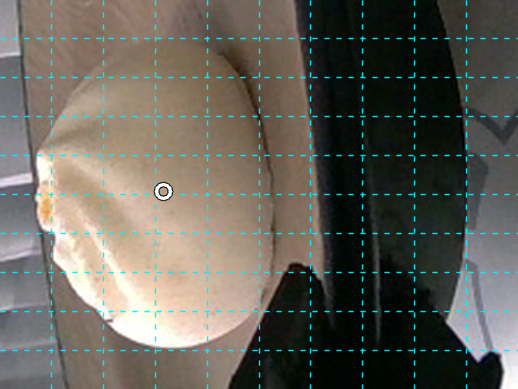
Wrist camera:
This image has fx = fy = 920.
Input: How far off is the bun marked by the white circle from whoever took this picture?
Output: 156mm
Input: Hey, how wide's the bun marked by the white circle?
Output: 42mm
